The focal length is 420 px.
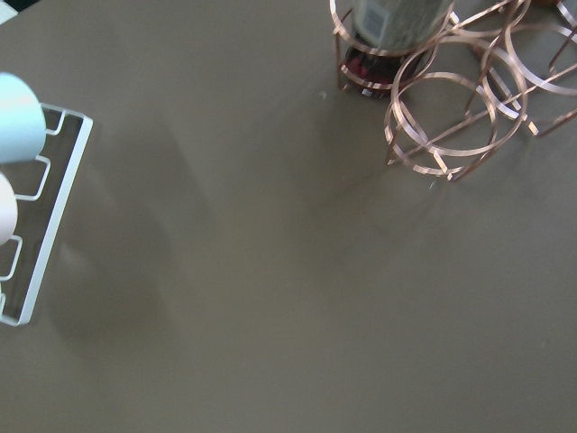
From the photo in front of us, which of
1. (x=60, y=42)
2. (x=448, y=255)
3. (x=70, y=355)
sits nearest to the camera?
(x=448, y=255)

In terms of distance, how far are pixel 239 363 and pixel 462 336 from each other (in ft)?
0.676

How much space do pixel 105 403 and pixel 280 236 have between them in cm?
23.6

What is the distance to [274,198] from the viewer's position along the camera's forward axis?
16.41 inches

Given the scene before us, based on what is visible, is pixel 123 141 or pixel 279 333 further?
pixel 123 141

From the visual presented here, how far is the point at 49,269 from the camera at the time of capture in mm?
434

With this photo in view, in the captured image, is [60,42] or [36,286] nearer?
[36,286]

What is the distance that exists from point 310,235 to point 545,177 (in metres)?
0.226

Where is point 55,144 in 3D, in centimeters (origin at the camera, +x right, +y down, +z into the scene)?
(-25.1, -8.0, 44.9)

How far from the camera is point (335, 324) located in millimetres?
392

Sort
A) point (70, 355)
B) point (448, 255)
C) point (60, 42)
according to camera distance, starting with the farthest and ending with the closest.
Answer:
point (60, 42) > point (70, 355) > point (448, 255)

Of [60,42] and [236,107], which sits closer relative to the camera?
[236,107]

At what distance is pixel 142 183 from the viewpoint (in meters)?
0.436

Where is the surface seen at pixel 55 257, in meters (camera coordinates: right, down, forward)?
(-0.242, 0.040, 0.435)

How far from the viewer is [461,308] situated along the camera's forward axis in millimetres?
381

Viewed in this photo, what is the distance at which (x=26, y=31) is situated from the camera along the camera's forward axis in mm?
480

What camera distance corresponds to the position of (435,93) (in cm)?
41.1

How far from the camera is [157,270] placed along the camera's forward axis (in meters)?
0.420

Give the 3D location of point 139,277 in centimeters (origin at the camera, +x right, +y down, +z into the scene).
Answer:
(-15.0, 5.9, 42.1)

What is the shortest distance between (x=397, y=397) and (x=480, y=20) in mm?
373

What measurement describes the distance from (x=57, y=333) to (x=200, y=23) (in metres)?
0.357

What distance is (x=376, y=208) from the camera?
0.403 metres

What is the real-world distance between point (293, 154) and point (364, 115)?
0.081 metres
